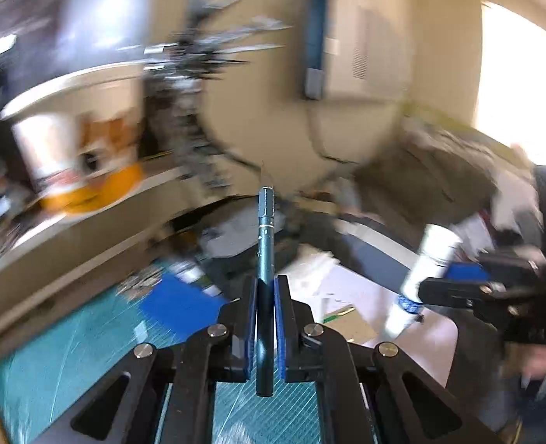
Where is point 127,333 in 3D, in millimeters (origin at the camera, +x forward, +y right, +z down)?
(238, -182, 141)

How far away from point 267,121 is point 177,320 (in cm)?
57.3

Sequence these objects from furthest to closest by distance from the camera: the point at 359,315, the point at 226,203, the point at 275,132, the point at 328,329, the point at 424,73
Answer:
1. the point at 424,73
2. the point at 275,132
3. the point at 226,203
4. the point at 359,315
5. the point at 328,329

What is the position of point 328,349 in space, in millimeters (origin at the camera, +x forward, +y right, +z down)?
(70, 18, 42)

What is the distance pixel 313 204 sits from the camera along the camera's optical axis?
810 mm

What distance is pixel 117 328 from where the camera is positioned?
0.240 m

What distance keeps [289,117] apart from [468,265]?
69.4 centimetres

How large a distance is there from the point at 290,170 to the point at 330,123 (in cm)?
29.8

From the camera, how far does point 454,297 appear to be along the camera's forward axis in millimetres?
114

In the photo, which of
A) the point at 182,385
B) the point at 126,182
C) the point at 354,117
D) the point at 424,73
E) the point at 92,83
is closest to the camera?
the point at 182,385

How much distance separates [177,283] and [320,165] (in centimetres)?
85.0

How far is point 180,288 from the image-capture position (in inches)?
11.67

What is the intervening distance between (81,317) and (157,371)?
304 millimetres

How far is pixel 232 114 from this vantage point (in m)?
0.540

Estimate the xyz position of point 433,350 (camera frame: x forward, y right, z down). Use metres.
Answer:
(0.234, 0.215, 0.170)

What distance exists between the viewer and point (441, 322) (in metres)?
0.266

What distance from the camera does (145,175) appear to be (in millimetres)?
277

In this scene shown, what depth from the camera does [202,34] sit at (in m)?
0.198

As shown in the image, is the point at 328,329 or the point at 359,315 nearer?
the point at 328,329

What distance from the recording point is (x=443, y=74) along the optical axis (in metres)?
1.293

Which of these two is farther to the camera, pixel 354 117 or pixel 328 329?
pixel 354 117

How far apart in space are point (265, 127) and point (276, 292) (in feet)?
2.047

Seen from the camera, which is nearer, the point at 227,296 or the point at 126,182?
the point at 126,182
